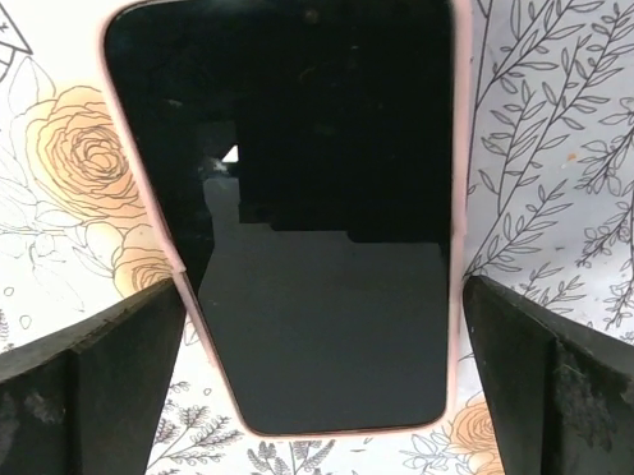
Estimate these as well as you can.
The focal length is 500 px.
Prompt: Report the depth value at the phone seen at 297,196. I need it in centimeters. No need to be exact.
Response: 12 cm.

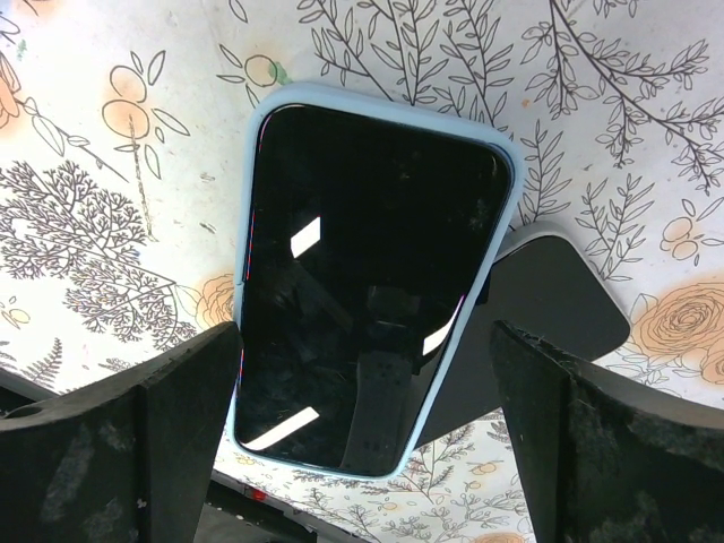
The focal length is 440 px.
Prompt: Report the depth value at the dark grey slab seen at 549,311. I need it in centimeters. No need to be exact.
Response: 16 cm.

